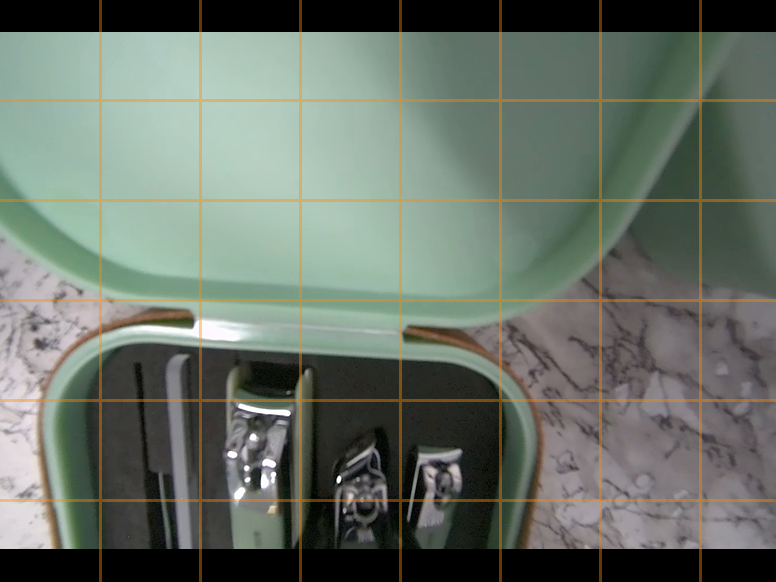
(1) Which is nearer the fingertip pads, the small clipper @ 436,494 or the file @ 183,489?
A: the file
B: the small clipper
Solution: B
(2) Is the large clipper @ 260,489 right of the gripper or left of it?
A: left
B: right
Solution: A
